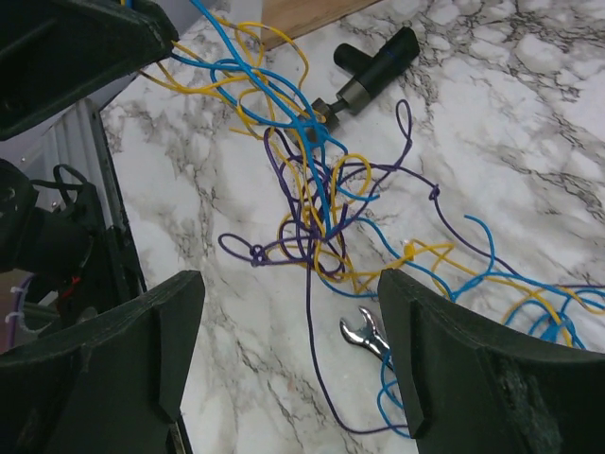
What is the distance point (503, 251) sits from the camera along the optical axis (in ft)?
0.728

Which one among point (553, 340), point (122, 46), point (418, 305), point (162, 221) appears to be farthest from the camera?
point (162, 221)

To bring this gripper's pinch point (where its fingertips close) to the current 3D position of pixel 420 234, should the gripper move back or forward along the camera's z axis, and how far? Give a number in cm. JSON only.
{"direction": "forward", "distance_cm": 10.0}

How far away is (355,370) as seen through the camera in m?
0.234

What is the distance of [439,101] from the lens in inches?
11.10

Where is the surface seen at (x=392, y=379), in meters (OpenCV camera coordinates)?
(0.053, 0.090, 0.222)

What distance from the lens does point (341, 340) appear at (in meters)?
0.245

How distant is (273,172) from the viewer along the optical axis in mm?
330

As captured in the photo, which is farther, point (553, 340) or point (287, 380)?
point (287, 380)

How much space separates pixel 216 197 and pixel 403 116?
0.181m

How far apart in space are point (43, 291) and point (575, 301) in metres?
0.497

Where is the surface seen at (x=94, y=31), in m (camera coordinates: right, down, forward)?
(-0.073, -0.068, 0.126)

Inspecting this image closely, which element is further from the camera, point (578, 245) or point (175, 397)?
point (578, 245)

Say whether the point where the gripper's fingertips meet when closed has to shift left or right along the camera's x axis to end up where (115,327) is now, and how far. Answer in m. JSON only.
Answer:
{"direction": "left", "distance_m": 0.039}

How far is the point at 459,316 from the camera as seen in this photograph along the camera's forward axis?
92mm

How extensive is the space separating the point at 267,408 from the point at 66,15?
23.7 centimetres

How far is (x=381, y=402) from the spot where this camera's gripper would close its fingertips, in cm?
12.2

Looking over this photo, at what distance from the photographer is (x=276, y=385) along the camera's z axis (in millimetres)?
254

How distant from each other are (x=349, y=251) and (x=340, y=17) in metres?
0.247

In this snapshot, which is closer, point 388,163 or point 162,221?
point 388,163

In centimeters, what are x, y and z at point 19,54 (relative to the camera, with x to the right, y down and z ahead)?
(-10.5, -6.4, 13.5)

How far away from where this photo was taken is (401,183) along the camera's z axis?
27.0 centimetres

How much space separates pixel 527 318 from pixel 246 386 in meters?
0.186

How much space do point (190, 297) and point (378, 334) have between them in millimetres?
142

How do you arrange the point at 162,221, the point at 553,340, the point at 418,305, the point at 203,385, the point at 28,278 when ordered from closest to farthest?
the point at 418,305, the point at 553,340, the point at 203,385, the point at 162,221, the point at 28,278

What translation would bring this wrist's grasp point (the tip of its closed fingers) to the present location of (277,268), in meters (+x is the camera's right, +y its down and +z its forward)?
(-0.015, 0.011, 0.140)

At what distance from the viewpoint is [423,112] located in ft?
0.932
